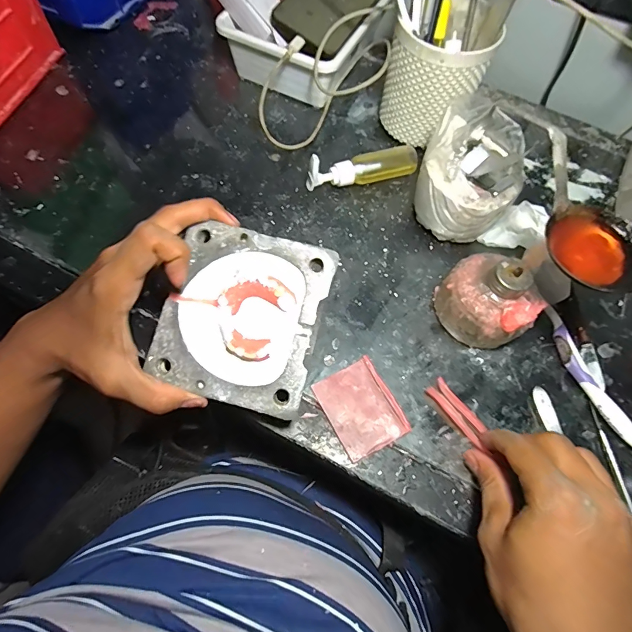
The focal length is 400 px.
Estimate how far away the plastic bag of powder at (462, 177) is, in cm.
36.5
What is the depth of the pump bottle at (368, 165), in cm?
40.3
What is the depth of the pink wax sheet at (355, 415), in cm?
31.9
